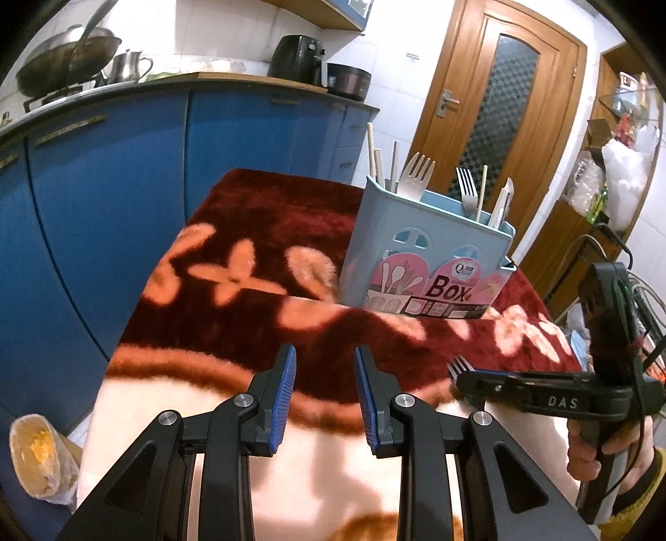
Input: What's the depth to the point at [472, 399]? Give it in inches. Answer in a sentence.
Output: It's roughly 6.9 inches from the lens.
Input: Does the point at [151, 338] lie farther from the camera than the point at [222, 410]?
Output: Yes.
Input: More than 70 inches between the camera and the point at [311, 140]?
Output: No.
Input: From this vantage point, how far off is the point at [518, 300]? Give it in inches. Answer in a sentence.
Output: The camera is 13.5 inches from the point at [518, 300].
